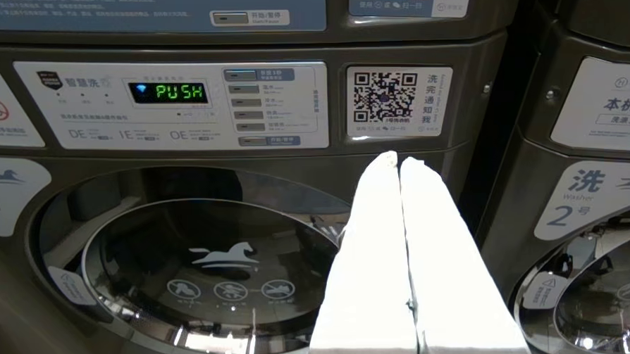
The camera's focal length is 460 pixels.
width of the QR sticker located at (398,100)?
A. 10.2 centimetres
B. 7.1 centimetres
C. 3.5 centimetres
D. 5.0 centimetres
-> A
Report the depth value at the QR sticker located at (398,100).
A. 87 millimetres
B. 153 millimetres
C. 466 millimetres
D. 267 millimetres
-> C
